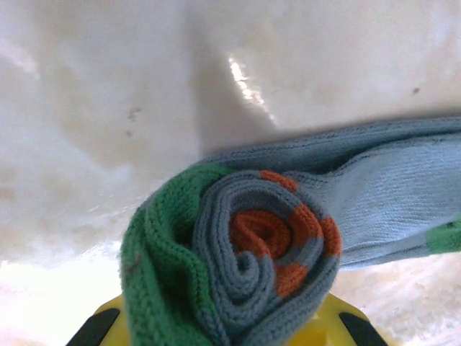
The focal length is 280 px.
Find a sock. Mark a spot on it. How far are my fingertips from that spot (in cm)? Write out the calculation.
Where the fingertips would meet: pixel (228, 278), depth: about 9.4 cm
Sock: pixel (202, 238), depth: about 6.9 cm
Forward = object depth - fingertip depth = 6.9 - 9.4 = -2.5 cm
Right of the fingertips: about -0.6 cm
Down from the fingertips: about -1.9 cm
Total distance = sqrt(forward^2 + right^2 + down^2) = sqrt((-2.5)^2 + (-0.6)^2 + (-1.9)^2) = 3.2 cm
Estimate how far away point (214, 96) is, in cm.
6.9
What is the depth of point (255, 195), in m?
0.08
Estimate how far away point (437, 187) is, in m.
0.10
